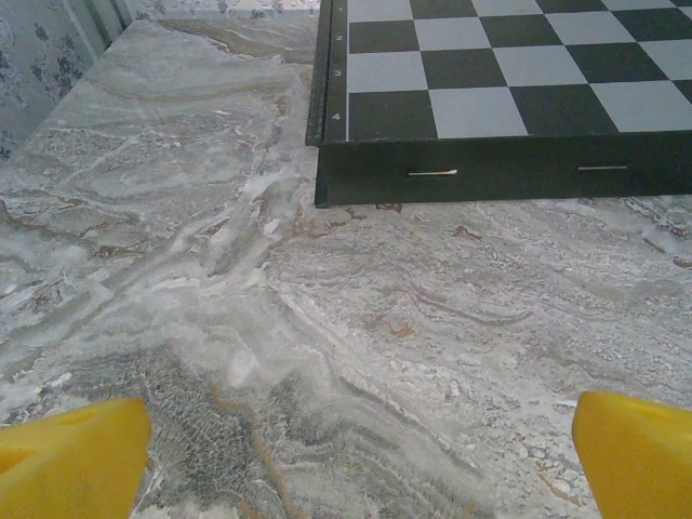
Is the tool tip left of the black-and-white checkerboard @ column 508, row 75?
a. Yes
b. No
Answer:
a
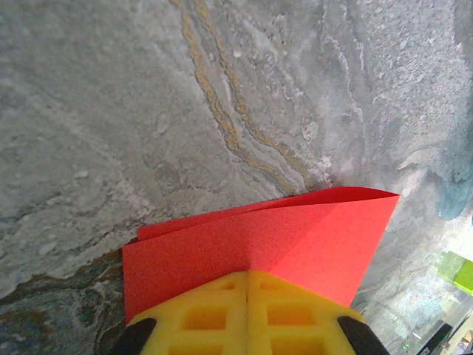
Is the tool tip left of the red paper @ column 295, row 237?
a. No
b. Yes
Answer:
b
